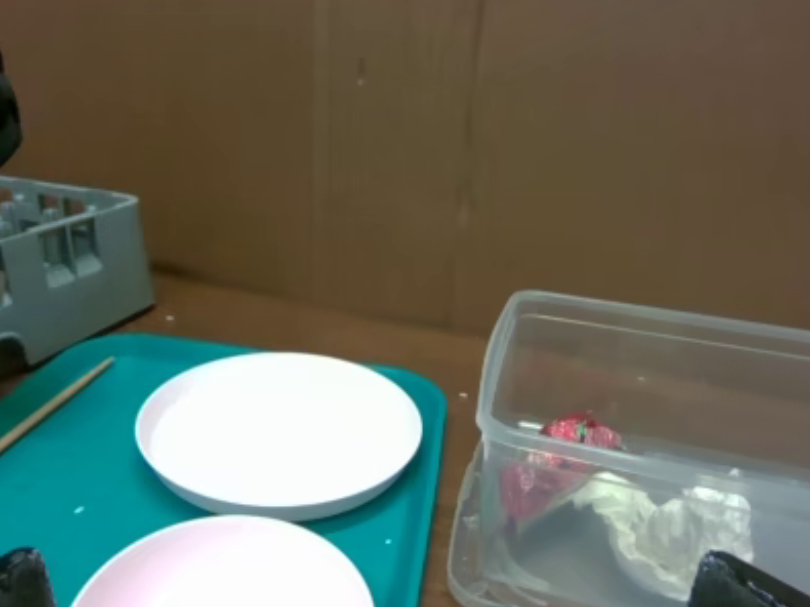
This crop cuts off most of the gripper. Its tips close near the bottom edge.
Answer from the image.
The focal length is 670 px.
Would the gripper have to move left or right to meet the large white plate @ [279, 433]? left
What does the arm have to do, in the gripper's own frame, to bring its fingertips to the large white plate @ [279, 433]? 2.4 in to the left, 6.8 in down, 12.3 in forward
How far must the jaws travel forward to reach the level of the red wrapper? 7.0 in
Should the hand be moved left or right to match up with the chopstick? left
